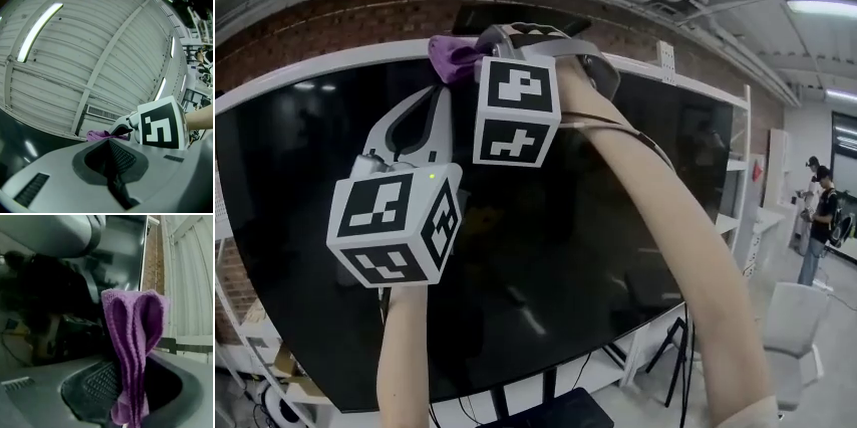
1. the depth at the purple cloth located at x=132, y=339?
8.2 cm
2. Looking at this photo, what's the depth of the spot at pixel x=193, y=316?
112.8 cm
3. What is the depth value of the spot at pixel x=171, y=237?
135.0 cm
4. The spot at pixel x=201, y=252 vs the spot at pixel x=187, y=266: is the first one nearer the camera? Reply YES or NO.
YES
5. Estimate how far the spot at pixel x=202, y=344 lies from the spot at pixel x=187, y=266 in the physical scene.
127.0 cm
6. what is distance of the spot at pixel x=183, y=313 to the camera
131.4 cm
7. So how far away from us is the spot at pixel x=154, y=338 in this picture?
8.6 cm
